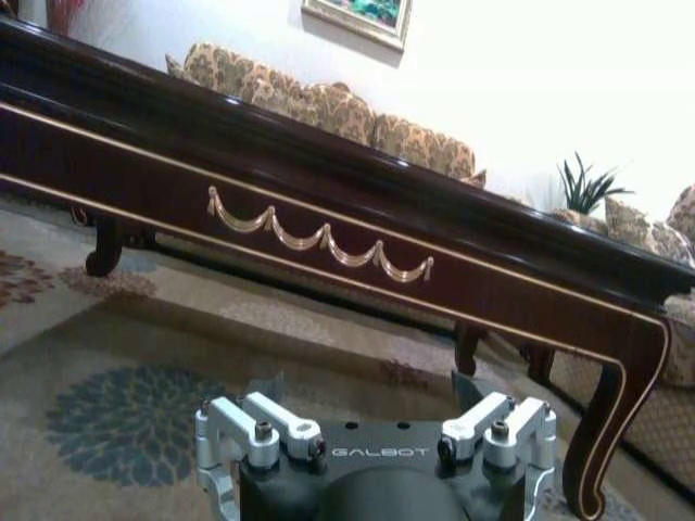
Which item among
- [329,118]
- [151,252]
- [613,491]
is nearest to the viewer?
[613,491]

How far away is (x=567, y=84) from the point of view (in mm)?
2785

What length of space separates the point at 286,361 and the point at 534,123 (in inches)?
102.84

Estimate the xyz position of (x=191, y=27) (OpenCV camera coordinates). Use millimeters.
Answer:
(-1112, -1251, 2437)

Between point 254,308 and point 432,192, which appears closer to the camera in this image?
point 432,192

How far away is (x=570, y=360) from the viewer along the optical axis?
1.555m

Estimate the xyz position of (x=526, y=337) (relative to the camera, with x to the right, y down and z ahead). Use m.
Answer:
(0.385, 0.118, 0.762)

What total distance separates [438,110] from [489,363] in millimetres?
1582

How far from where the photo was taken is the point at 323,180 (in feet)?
2.228

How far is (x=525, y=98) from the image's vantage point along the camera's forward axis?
2.765 metres

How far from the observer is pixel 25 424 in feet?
2.033

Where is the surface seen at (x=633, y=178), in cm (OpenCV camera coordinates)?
(238.7, -54.9, 291.7)

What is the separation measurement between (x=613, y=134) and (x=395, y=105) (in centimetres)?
183.7

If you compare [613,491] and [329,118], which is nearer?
[613,491]

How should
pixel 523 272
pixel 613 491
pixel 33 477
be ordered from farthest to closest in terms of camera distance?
pixel 613 491 → pixel 523 272 → pixel 33 477

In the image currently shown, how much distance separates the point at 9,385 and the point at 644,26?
403.6 cm

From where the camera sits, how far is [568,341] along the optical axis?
77.7 centimetres

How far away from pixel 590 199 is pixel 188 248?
275.8 cm

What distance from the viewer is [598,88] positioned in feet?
9.228

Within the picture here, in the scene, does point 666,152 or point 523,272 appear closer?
point 523,272

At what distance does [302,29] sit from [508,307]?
2341 millimetres

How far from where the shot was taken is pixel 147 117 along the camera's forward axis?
0.629 metres

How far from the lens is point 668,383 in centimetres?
113.1
